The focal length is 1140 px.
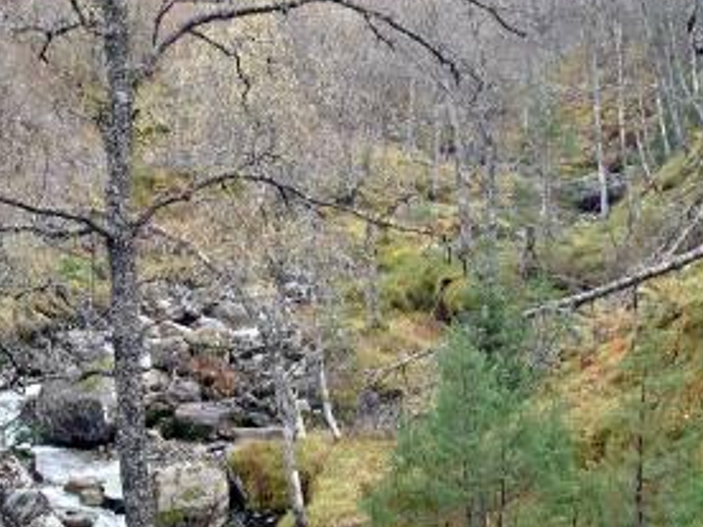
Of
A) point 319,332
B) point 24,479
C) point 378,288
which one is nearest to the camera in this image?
point 24,479

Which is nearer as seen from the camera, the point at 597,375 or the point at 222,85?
the point at 597,375

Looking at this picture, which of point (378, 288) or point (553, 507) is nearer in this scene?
point (553, 507)

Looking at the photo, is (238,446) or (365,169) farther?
(365,169)

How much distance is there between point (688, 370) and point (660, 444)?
2288 mm

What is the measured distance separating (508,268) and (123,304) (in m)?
16.7

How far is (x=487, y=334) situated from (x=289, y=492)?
952cm

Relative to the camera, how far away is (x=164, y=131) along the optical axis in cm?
2706

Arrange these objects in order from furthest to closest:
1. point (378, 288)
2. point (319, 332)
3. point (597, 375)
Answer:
point (378, 288) > point (319, 332) > point (597, 375)

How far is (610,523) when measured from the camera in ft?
32.4

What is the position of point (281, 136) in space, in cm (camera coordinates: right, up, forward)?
(-149, 270, 2419)

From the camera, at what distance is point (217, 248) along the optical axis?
20408mm

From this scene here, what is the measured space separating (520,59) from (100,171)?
83.5 ft

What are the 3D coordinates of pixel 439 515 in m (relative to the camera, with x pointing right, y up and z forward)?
(0.74, -2.14, 9.75)

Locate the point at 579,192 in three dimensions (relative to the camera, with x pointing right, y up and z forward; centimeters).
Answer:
(795, 250, 4024)

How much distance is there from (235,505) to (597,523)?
488 inches

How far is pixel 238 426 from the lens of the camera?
25508mm

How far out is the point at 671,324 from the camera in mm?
16803

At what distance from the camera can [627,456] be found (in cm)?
1019

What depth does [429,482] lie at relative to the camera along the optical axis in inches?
371

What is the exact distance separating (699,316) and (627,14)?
112ft

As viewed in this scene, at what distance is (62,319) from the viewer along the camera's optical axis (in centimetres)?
946

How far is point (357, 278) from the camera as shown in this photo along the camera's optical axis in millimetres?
26935
